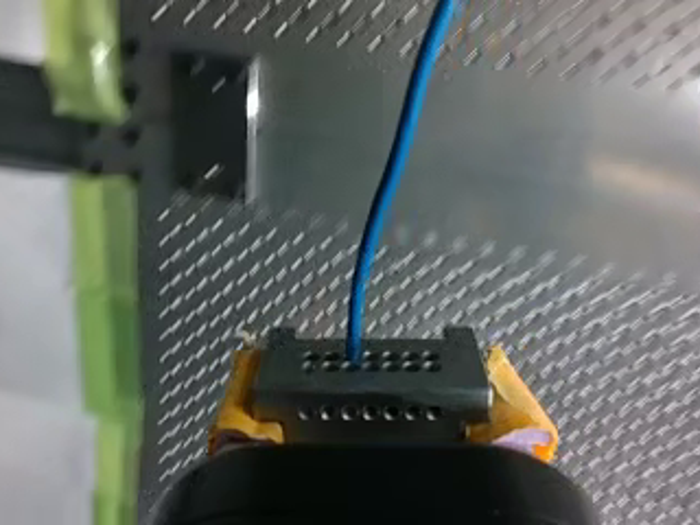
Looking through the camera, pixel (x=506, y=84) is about 41 centimeters away.
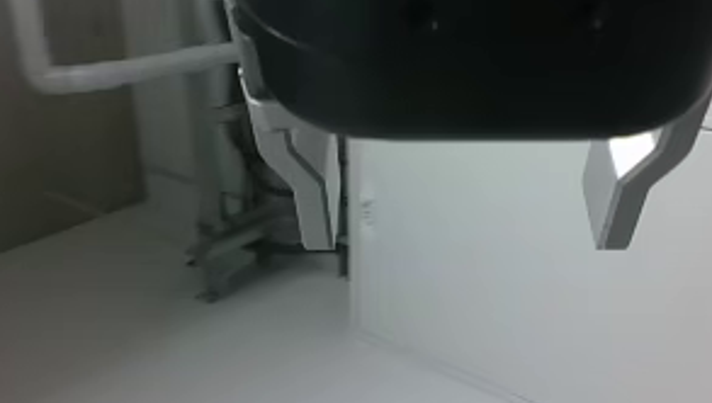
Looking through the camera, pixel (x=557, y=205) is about 138 centimeters away.
